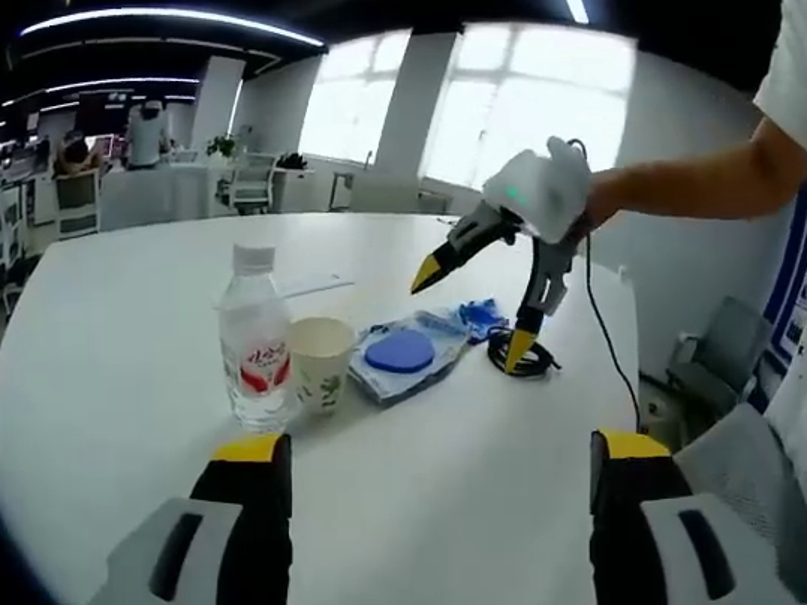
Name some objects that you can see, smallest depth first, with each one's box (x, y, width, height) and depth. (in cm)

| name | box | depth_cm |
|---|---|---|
| clear plastic water bottle | [219, 244, 79, 187] | 19.1 |
| paper cup | [287, 317, 69, 98] | 28.5 |
| blue round object | [365, 329, 69, 45] | 41.7 |
| blue crumpled wrapper | [455, 298, 54, 46] | 57.6 |
| white office chair | [350, 172, 69, 42] | 172.6 |
| green potted plant | [207, 135, 30, 27] | 249.0 |
| white office chair | [229, 154, 48, 62] | 265.9 |

